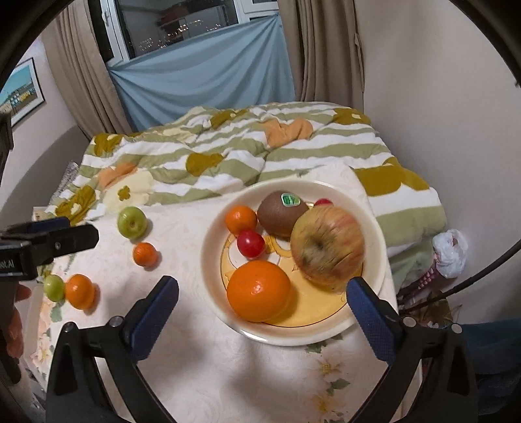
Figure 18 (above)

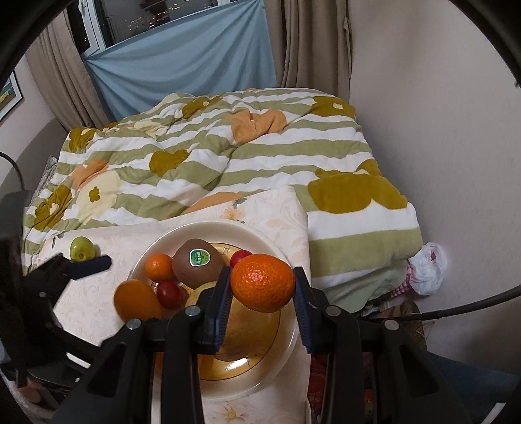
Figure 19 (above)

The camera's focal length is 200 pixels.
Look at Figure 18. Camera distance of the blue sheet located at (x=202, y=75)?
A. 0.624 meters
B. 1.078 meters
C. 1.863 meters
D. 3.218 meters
B.
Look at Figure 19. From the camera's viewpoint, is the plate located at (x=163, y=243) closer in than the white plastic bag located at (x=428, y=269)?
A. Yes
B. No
A.
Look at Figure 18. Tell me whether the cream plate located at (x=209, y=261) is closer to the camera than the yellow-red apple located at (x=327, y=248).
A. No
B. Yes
A.
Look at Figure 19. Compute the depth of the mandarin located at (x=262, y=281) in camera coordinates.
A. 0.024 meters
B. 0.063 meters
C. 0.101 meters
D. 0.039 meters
C.
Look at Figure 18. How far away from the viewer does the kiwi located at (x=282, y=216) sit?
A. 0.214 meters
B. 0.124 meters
A.
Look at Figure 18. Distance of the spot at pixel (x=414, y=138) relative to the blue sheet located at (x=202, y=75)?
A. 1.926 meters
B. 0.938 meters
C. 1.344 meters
C.
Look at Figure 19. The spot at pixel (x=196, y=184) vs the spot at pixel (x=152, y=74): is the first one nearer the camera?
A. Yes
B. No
A.
